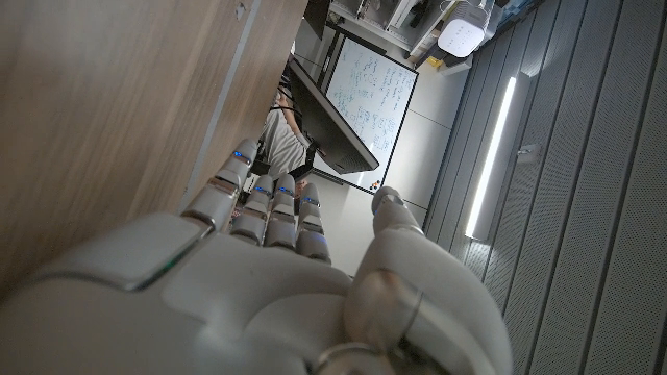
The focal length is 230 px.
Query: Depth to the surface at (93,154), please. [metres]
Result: Looks like 0.134 metres.
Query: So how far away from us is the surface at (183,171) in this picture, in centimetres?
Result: The depth is 24.2 centimetres.
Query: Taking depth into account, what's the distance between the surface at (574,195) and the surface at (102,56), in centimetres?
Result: I'd say 185.4 centimetres.
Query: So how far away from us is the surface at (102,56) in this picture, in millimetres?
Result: Somewhere near 120 millimetres.
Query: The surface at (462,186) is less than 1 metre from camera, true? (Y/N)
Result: N
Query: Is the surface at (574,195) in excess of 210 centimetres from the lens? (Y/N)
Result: N
